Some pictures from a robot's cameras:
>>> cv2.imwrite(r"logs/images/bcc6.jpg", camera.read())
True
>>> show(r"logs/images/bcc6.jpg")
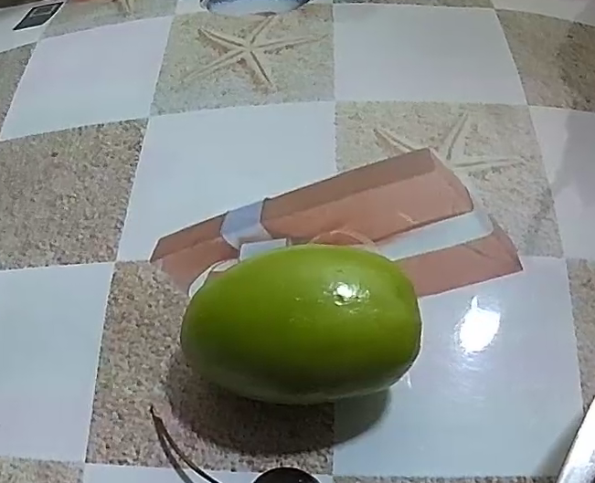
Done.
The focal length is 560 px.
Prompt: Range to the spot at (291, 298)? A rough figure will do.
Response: Around 12 cm

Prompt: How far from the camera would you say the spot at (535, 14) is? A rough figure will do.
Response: Around 21 cm

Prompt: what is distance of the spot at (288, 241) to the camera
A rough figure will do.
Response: Around 16 cm

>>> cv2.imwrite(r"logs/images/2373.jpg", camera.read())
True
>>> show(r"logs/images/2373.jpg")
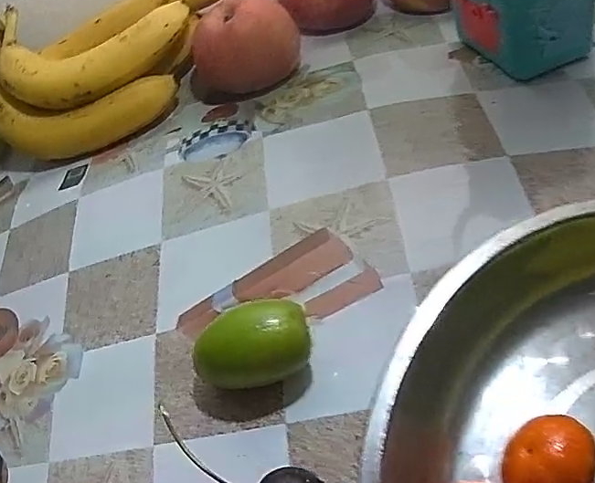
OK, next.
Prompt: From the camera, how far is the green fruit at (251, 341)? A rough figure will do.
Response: Around 23 cm

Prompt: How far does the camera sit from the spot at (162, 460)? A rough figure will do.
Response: Around 24 cm

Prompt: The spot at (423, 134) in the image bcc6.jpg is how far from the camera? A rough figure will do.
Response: Around 18 cm

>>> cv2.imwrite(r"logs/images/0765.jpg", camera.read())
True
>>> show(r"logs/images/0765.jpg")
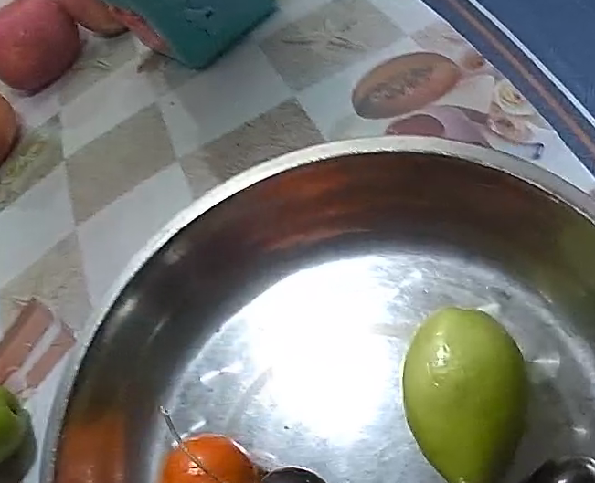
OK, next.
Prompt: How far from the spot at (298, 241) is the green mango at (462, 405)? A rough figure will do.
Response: Around 10 cm

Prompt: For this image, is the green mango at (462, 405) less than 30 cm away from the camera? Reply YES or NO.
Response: YES

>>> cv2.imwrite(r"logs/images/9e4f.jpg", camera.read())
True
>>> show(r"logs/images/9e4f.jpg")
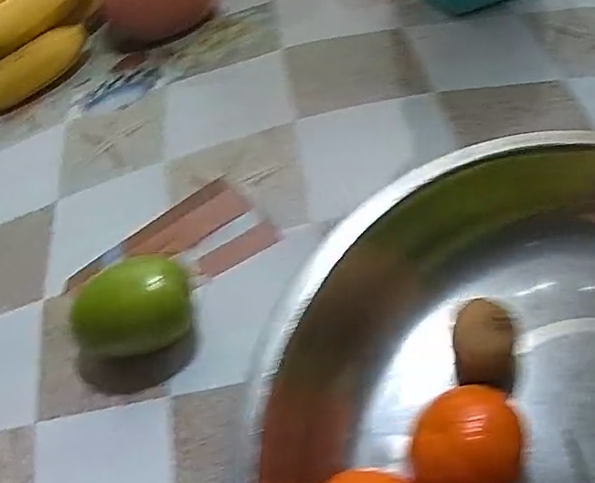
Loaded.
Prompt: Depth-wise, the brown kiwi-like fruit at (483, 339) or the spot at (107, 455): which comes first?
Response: The brown kiwi-like fruit at (483, 339)

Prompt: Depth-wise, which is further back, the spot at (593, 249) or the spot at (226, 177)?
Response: The spot at (226, 177)

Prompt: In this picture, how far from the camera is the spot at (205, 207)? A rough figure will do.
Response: Around 25 cm

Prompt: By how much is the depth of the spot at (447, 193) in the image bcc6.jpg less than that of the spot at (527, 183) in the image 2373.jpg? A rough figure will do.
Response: 11 cm

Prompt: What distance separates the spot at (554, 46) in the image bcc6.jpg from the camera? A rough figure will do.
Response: Around 20 cm

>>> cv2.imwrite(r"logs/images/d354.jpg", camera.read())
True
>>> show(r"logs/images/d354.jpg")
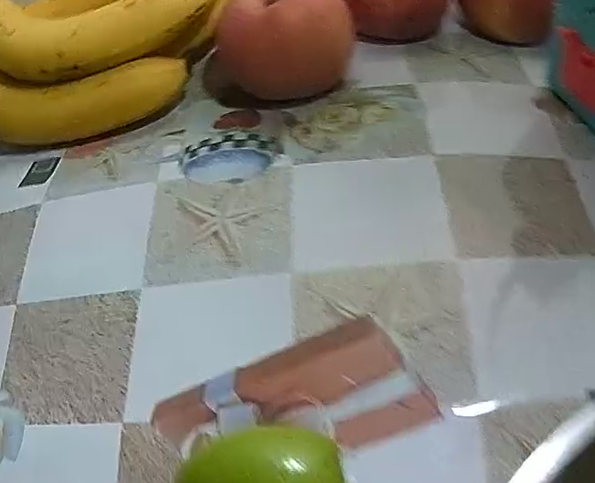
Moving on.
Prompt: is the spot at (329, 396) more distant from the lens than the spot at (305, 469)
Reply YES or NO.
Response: YES

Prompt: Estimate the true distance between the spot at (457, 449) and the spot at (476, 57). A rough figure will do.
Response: Around 23 cm

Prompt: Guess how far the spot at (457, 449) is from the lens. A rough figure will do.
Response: Around 17 cm

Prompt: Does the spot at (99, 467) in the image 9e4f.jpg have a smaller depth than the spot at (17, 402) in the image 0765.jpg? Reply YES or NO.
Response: YES

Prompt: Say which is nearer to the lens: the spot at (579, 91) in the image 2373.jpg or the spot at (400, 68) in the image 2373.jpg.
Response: The spot at (579, 91) in the image 2373.jpg

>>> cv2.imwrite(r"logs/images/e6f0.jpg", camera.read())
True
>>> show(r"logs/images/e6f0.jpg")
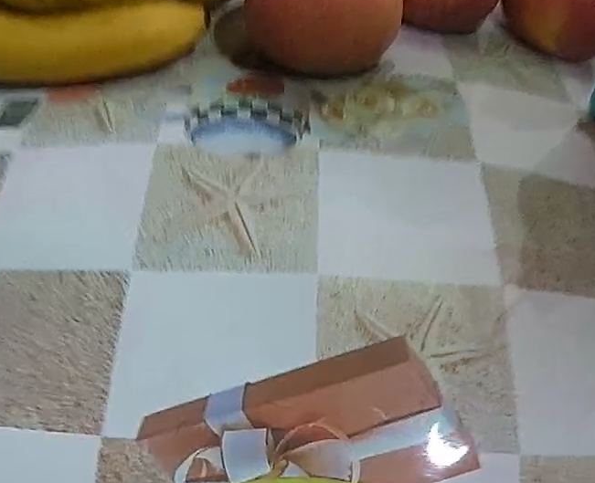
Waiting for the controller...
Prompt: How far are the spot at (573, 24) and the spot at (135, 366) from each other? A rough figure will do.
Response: Around 28 cm

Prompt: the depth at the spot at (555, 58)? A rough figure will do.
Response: Around 29 cm

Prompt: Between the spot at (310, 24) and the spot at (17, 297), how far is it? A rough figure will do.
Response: Around 16 cm

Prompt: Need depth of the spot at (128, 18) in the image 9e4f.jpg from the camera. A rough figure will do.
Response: Around 32 cm

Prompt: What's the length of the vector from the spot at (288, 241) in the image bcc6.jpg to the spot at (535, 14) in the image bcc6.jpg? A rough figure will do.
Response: Around 15 cm

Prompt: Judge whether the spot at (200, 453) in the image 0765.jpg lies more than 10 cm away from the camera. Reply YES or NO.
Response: YES

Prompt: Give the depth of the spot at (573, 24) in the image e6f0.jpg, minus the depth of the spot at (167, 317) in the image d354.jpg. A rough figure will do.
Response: 4 cm

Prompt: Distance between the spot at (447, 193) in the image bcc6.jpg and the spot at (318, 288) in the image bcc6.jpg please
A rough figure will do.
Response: Around 7 cm

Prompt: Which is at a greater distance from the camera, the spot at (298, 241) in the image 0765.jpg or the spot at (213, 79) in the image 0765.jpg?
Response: The spot at (213, 79) in the image 0765.jpg

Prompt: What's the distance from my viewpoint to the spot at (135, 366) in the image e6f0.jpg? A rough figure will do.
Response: Around 17 cm

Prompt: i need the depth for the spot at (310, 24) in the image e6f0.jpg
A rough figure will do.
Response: Around 23 cm

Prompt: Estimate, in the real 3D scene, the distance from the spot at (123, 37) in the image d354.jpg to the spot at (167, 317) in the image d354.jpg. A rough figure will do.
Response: Around 16 cm

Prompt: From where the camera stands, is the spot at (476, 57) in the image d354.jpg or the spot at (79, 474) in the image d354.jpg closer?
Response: The spot at (79, 474) in the image d354.jpg

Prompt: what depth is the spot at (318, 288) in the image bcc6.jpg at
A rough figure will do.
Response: Around 12 cm

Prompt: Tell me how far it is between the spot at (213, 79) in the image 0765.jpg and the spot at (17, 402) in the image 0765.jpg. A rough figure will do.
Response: Around 20 cm

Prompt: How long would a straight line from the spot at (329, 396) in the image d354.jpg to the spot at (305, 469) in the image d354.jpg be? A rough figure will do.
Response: Around 5 cm

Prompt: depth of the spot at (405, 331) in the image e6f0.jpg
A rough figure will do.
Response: Around 18 cm

